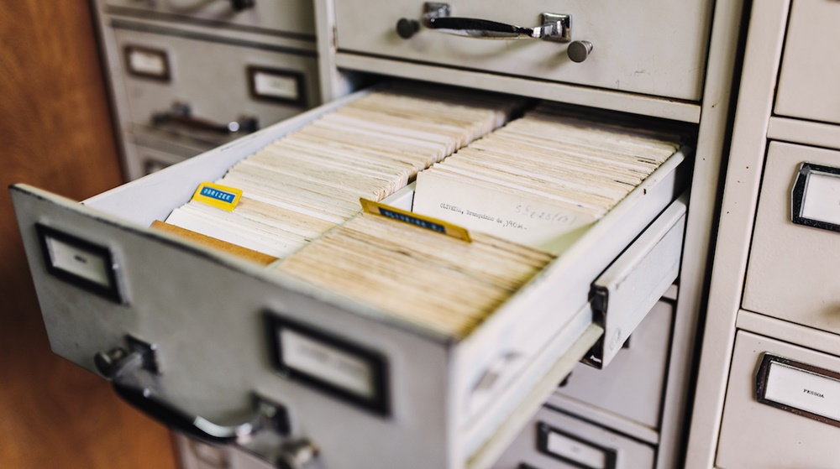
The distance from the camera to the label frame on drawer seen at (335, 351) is 25.1 in.
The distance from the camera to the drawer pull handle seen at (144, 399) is 28.8 in.
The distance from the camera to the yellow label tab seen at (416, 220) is 29.7 in.
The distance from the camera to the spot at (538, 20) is 34.2 in.
